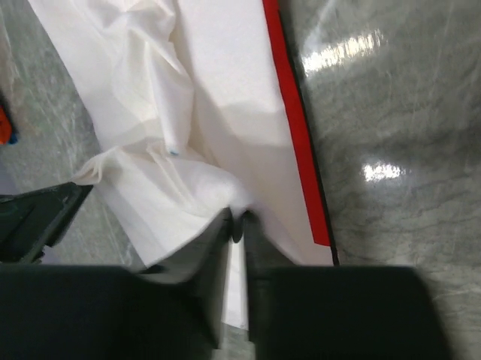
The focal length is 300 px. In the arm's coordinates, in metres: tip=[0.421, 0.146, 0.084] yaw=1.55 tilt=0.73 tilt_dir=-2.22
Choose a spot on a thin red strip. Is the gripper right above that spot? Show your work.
Thin red strip: pixel (299, 133)
Going straight down, the gripper lands at: (296, 170)
Error right in the image ≈ 0.001 m
Error up in the image ≈ 0.028 m
Image right, in the arm's axes = (cos(yaw), sin(yaw)) = (cos(1.55), sin(1.55)) = (0.021, 1.000)
Image up, in the arm's axes = (-sin(yaw), cos(yaw)) = (-1.000, 0.021)
Move = error right × image right + error up × image up = 0.001 × (0.021, 1.000) + 0.028 × (-1.000, 0.021) = (-0.028, 0.002) m
Target = tip + move = (0.421, 0.146) + (-0.028, 0.002) = (0.393, 0.148) m
Length of the move = √((-0.028)² + 0.002²) = 0.028 m
Lined up (within 0.02 m)? 0.028 ≥ 0.02, so no
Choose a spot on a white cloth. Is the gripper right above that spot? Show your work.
White cloth: pixel (174, 78)
Going straight down, the gripper lands at: (296, 170)
Error right in the image ≈ -0.092 m
Error up in the image ≈ 0.053 m
Image right, in the arm's axes = (cos(yaw), sin(yaw)) = (cos(1.55), sin(1.55)) = (0.021, 1.000)
Image up, in the arm's axes = (-sin(yaw), cos(yaw)) = (-1.000, 0.021)
Move = error right × image right + error up × image up = -0.092 × (0.021, 1.000) + 0.053 × (-1.000, 0.021) = (-0.055, -0.091) m
Target = tip + move = (0.421, 0.146) + (-0.055, -0.091) = (0.366, 0.055) m
Length of the move = √((-0.055)² + (-0.091)²) = 0.106 m
Lined up (within 0.02 m)? 0.106 ≥ 0.02, so no
